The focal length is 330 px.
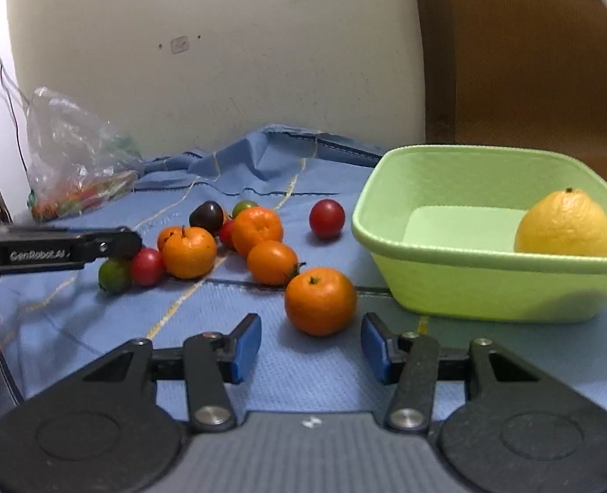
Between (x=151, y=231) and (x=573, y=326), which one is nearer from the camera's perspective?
(x=573, y=326)

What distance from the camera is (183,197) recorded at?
39.4 cm

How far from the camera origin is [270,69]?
0.402 meters

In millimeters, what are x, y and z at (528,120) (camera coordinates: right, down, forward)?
(268, -150, 306)

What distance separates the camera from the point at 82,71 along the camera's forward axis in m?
0.479

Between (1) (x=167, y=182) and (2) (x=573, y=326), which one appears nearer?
(2) (x=573, y=326)

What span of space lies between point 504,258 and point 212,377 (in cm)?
10.7

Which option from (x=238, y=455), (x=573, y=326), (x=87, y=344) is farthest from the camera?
(x=87, y=344)

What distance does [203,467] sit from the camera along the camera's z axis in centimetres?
4.2

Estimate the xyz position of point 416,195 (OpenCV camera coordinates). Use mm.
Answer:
(95, -42, 263)

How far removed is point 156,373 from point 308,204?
0.799 ft

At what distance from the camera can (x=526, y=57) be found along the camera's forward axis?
0.869ft

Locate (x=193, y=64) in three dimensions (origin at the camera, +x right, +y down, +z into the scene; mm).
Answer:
(-167, -274, 425)

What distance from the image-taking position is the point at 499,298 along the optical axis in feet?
0.409

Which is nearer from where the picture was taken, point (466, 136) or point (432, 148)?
point (432, 148)

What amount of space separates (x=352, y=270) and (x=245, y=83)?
344 millimetres

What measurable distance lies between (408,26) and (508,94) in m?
0.142

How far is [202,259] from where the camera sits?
0.228 metres

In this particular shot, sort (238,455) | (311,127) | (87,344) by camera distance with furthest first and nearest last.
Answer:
1. (311,127)
2. (87,344)
3. (238,455)

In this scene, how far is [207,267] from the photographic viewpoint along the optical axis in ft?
0.766

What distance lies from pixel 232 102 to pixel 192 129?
0.091 meters

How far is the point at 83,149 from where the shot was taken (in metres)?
0.435

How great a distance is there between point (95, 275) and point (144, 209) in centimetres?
15.2
